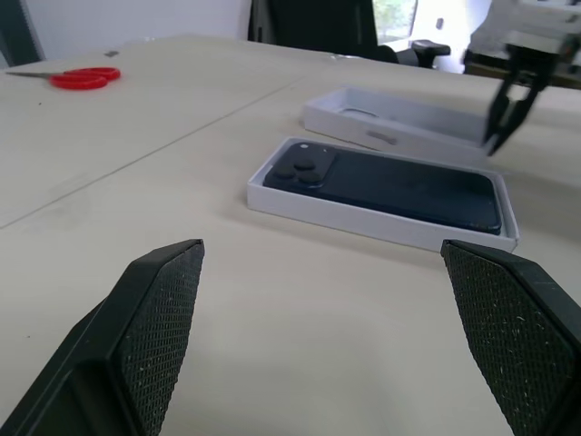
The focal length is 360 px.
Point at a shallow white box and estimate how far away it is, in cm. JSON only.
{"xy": [336, 215], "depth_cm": 24.4}
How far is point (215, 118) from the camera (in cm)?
41.3
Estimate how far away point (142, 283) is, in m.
0.069
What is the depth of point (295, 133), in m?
0.388
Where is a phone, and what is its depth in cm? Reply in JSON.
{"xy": [331, 181], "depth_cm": 26.3}
